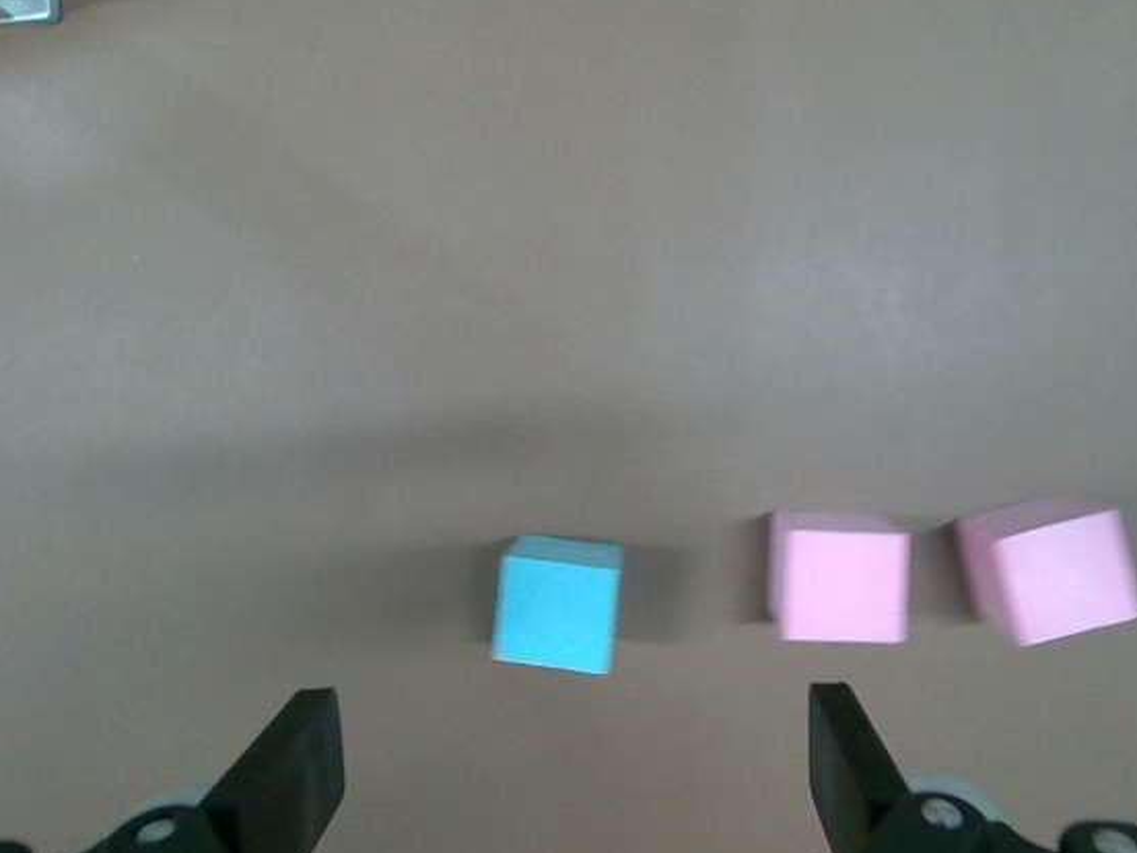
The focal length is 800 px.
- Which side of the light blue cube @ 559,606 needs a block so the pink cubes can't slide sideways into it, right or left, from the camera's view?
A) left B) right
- B
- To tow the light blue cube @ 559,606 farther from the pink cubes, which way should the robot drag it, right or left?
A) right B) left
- B
